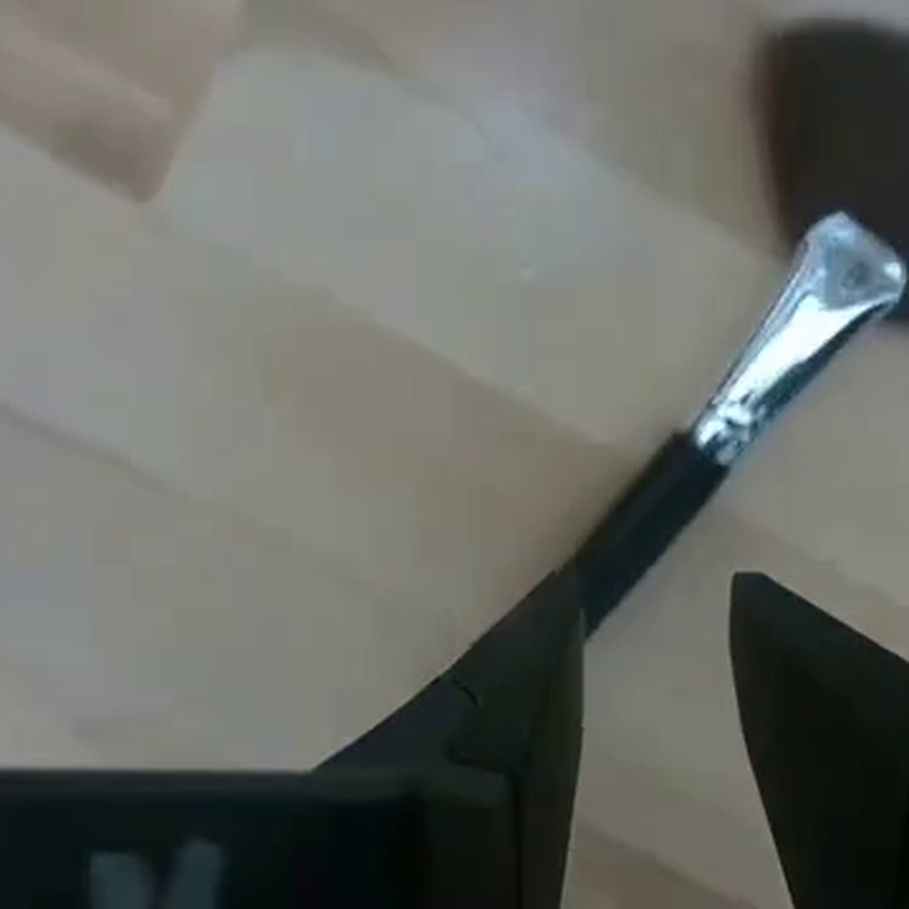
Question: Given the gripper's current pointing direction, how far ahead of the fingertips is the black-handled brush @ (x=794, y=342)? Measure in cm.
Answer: The forward distance from the fingertips along the tool axis to the black-handled brush @ (x=794, y=342) is 5.3 centimetres.

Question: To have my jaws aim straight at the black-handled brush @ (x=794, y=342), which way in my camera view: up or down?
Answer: The gripper, to aim squarely at the black-handled brush @ (x=794, y=342), must move in the image up.

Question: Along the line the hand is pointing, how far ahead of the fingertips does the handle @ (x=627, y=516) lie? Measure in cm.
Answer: Looking down the gripper's axis, the fingertips are behind the handle @ (x=627, y=516) by 4.2 centimetres.

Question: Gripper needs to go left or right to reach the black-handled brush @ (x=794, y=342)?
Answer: In the photo, the black-handled brush @ (x=794, y=342) is found to the right of the gripper.

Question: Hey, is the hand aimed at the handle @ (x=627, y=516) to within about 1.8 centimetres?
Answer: yes

